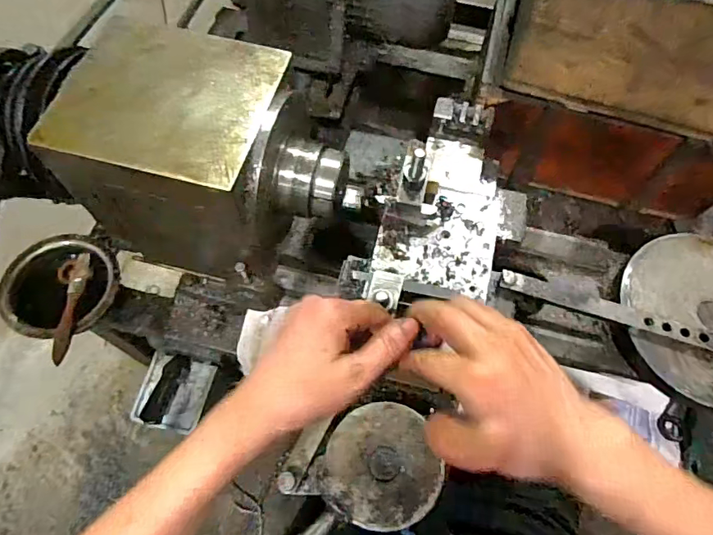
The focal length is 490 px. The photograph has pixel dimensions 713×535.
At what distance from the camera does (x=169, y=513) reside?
0.287 metres

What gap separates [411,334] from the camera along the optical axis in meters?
0.314

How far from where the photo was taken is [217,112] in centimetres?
40.5

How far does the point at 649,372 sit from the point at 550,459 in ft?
0.977

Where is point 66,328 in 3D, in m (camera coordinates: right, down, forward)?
(-0.331, 0.070, 0.573)

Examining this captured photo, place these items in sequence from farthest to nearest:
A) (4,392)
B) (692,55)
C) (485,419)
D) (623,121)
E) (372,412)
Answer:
(4,392), (623,121), (692,55), (372,412), (485,419)

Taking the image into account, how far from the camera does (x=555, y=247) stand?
1.833 feet

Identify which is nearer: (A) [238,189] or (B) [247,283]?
(A) [238,189]

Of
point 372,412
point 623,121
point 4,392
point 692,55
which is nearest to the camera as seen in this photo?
point 372,412

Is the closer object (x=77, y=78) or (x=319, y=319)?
(x=319, y=319)

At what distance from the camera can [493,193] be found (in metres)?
0.562

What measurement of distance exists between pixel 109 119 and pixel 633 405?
628 mm

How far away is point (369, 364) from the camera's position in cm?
29.2

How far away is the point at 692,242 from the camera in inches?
21.25

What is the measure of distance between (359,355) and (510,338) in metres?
0.089

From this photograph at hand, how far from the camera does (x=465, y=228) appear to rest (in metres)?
0.482

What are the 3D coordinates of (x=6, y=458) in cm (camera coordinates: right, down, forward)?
(-90.9, 49.6, 131.1)

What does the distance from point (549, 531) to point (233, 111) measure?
55.5 cm

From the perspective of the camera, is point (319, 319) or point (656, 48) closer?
point (319, 319)

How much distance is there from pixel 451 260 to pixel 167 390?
16.20 inches

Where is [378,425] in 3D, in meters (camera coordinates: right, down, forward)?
(0.019, 0.138, 0.430)

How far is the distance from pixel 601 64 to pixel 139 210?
496mm

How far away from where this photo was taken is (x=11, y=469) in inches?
50.03
